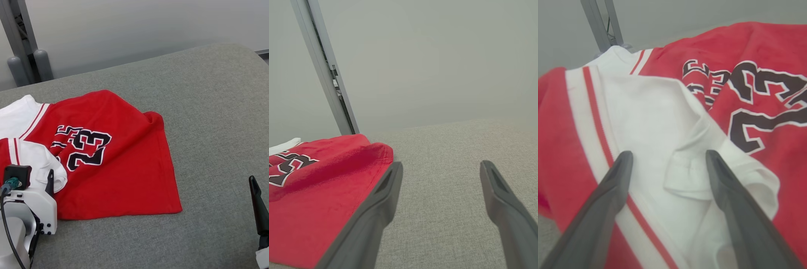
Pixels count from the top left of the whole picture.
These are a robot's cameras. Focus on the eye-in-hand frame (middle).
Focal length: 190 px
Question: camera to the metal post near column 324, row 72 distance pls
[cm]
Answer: Approx. 72.9 centimetres.

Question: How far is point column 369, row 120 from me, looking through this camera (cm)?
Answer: Approx. 80.1 centimetres.

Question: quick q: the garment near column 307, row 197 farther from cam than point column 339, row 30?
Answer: No.

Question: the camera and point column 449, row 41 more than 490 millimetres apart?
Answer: Yes.

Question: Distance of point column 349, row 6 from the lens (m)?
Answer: Approx. 0.639 metres.

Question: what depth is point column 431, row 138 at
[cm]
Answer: Approx. 40.7 centimetres.

